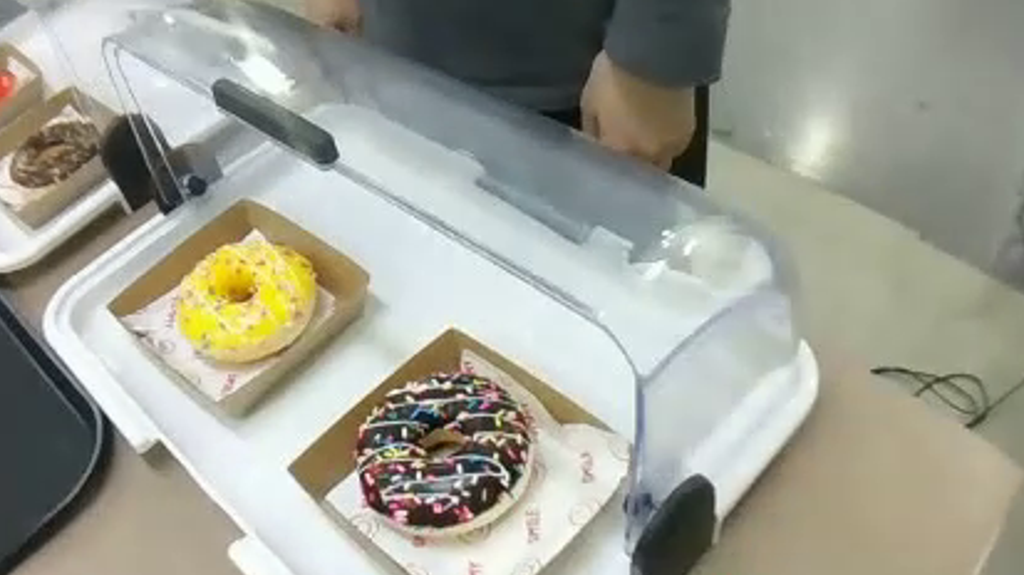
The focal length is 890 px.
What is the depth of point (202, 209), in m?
0.667
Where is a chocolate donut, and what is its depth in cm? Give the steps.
Location: (445, 449)
Endpoints: (355, 453), (531, 453)
Size in pixels = 531 - 355 = 176 px
Physical size ~ 9.3 cm
Depth = focal length * physical size / size in pixels = 890 * 9.3 / 176 = 47.0 cm
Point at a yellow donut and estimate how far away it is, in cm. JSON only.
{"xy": [246, 301], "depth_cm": 57.8}
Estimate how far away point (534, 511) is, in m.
0.447
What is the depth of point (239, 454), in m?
0.525
